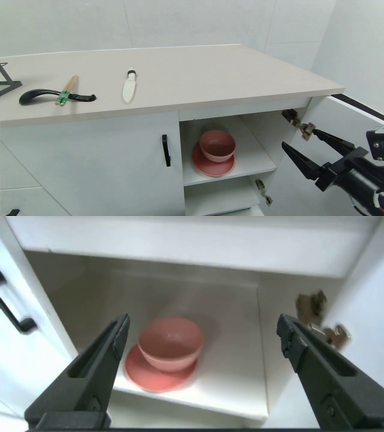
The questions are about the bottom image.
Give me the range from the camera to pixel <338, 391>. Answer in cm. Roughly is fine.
Its depth is about 7 centimetres.
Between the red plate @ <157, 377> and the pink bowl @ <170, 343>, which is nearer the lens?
The red plate, it seems.
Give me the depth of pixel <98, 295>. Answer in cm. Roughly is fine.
The camera is 65 centimetres from pixel <98, 295>.
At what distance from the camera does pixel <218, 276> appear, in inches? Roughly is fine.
Estimated at 26 inches.
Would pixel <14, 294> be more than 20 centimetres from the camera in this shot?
Yes
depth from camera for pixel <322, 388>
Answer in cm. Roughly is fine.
About 8 centimetres from the camera.
